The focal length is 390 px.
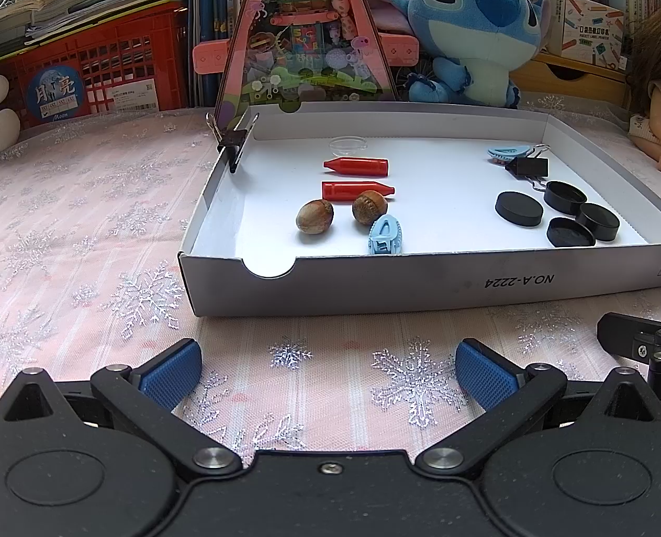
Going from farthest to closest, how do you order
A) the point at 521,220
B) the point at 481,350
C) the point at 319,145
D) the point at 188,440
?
the point at 319,145, the point at 521,220, the point at 481,350, the point at 188,440

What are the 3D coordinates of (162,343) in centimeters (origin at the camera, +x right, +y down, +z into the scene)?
(-7.3, 3.3, 15.8)

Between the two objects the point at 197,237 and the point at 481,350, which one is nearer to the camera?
the point at 481,350

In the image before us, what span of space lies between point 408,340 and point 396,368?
0.050ft

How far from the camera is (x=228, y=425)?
13.1 centimetres

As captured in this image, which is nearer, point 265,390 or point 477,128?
point 265,390

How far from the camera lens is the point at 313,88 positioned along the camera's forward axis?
0.34 meters

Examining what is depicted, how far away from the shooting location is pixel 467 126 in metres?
0.34

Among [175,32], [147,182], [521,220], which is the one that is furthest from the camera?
[175,32]

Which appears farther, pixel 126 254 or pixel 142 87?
pixel 142 87

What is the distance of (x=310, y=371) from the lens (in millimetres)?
150

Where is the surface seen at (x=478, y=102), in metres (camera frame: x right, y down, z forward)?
(0.147, -0.163, 0.342)

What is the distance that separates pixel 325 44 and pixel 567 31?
1.152ft

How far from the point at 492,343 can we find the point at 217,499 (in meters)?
0.14

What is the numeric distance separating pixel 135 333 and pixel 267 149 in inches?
7.98

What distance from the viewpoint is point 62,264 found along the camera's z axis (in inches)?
7.78

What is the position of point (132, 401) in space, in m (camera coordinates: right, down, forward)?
(-0.044, 0.030, 0.075)

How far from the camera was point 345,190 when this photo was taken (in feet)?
0.79

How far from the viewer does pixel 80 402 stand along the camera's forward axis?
3.17 inches

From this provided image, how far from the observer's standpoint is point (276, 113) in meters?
0.33

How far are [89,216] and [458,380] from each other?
25.3 cm

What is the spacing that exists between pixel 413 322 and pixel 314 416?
0.201 ft

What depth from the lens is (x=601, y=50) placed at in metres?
0.40
